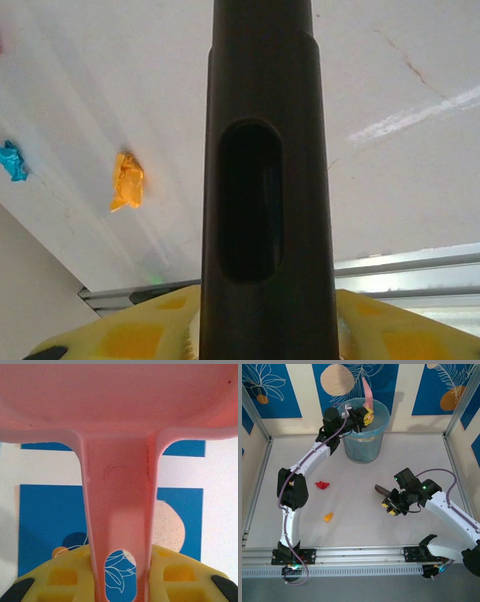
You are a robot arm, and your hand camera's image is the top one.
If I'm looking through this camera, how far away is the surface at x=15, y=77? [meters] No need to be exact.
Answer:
It's about 0.39 meters away.
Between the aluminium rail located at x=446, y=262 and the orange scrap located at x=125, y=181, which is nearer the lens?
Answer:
The aluminium rail is closer to the camera.
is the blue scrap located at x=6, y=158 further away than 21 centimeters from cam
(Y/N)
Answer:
Y
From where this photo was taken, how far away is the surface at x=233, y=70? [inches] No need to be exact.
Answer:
It's 3 inches away.
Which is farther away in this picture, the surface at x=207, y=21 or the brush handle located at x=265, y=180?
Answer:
The surface at x=207, y=21 is the more distant one.
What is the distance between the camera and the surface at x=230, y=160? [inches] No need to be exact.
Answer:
Close to 3 inches.
